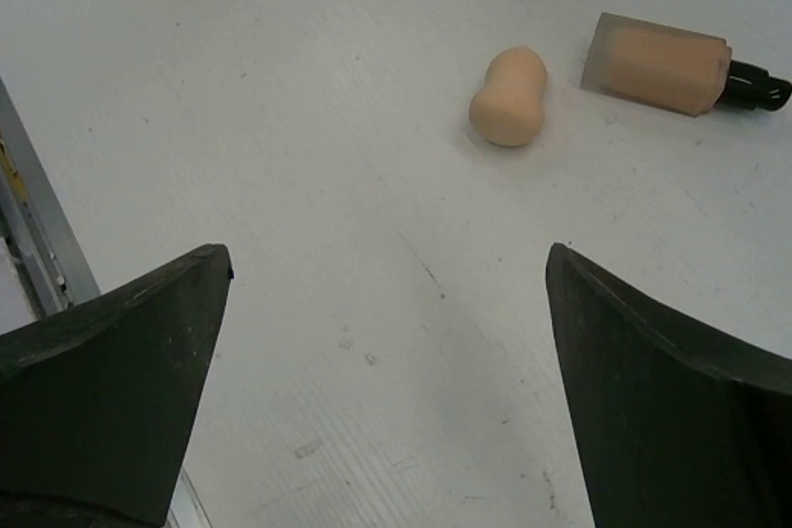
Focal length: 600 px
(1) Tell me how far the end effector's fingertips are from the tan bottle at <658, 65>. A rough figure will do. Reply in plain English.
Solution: Straight-line range from the fingertips to the tan bottle at <658, 65>: 0.22 m.
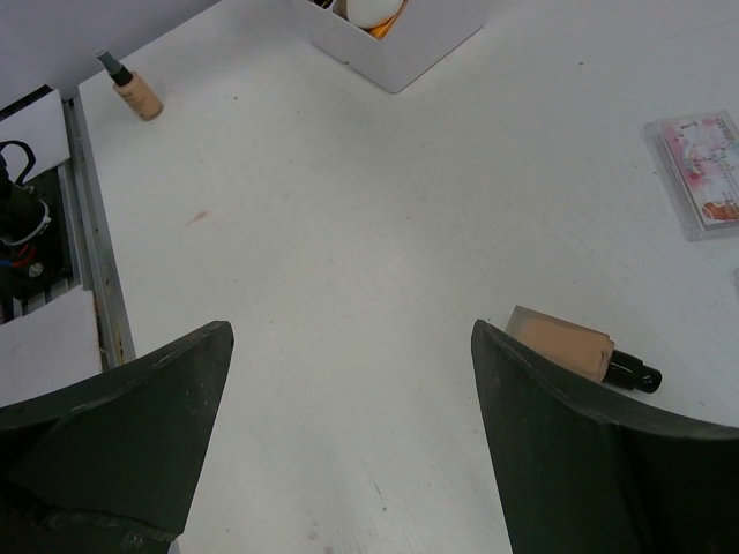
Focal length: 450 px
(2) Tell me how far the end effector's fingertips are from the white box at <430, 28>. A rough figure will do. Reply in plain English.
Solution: Straight-line range from the fingertips to the white box: 0.43 m.
